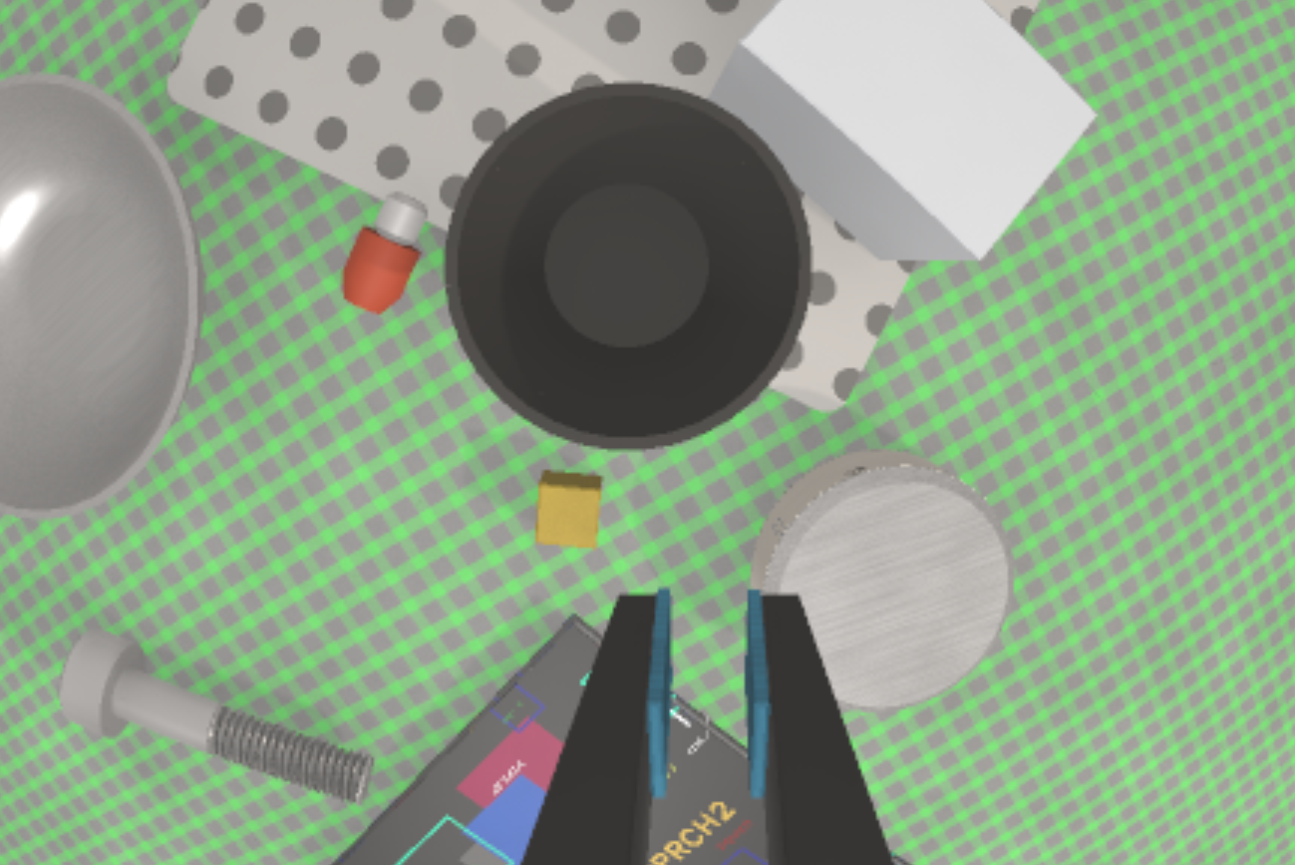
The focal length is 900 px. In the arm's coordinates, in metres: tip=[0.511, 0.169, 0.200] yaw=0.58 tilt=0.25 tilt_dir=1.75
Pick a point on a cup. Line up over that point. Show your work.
Cup: pixel (629, 267)
Where the gripper would land: (651, 390)
Error right in the image ≈ -0.007 m
Error up in the image ≈ 0.040 m
Image right, in the arm's axes = (cos(yaw), sin(yaw)) = (cos(0.58), sin(0.58)) = (0.836, 0.548)
Image up, in the arm's axes = (-sin(yaw), cos(yaw)) = (-0.548, 0.836)
Move = error right × image right + error up × image up = -0.007 × (0.836, 0.548) + 0.040 × (-0.548, 0.836) = (-0.028, 0.030) m
New position = tip + move = (0.511, 0.169) + (-0.028, 0.030) = (0.483, 0.199) m
Distance to move = √((-0.028)² + 0.030²) = 0.041 m
Lined up already (within 0.02 m)? 0.041 ≥ 0.02, so no
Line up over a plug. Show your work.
Plug: pixel (384, 255)
Where the gripper would land: (651, 390)
Error right in the image ≈ -0.082 m
Error up in the image ≈ 0.045 m
Image right, in the arm's axes = (cos(yaw), sin(yaw)) = (cos(0.58), sin(0.58)) = (0.836, 0.548)
Image up, in the arm's axes = (-sin(yaw), cos(yaw)) = (-0.548, 0.836)
Move = error right × image right + error up × image up = -0.082 × (0.836, 0.548) + 0.045 × (-0.548, 0.836) = (-0.093, -0.007) m
New position = tip + move = (0.511, 0.169) + (-0.093, -0.007) = (0.418, 0.162) m
Distance to move = √((-0.093)² + (-0.007)²) = 0.093 m
Lined up already (within 0.02 m)? 0.093 ≥ 0.02, so no
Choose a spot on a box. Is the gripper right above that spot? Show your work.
Box: pixel (901, 97)
Where the gripper would land: (651, 390)
Error right in the image ≈ 0.055 m
Error up in the image ≈ 0.081 m
Image right, in the arm's axes = (cos(yaw), sin(yaw)) = (cos(0.58), sin(0.58)) = (0.836, 0.548)
Image up, in the arm's axes = (-sin(yaw), cos(yaw)) = (-0.548, 0.836)
Move = error right × image right + error up × image up = 0.055 × (0.836, 0.548) + 0.081 × (-0.548, 0.836) = (0.002, 0.098) m
New position = tip + move = (0.511, 0.169) + (0.002, 0.098) = (0.513, 0.267) m
Distance to move = √(0.002² + 0.098²) = 0.098 m
Lined up (within 0.02 m)? 0.098 ≥ 0.02, so no
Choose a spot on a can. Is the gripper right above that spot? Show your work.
Can: pixel (889, 576)
Where the gripper would land: (651, 390)
Error right in the image ≈ 0.073 m
Error up in the image ≈ -0.054 m
Image right, in the arm's axes = (cos(yaw), sin(yaw)) = (cos(0.58), sin(0.58)) = (0.836, 0.548)
Image up, in the arm's axes = (-sin(yaw), cos(yaw)) = (-0.548, 0.836)
Move = error right × image right + error up × image up = 0.073 × (0.836, 0.548) + (-0.054) × (-0.548, 0.836) = (0.091, -0.005) m
New position = tip + move = (0.511, 0.169) + (0.091, -0.005) = (0.602, 0.164) m
Distance to move = √(0.091² + (-0.005)²) = 0.091 m
Lined up (within 0.02 m)? 0.091 ≥ 0.02, so no
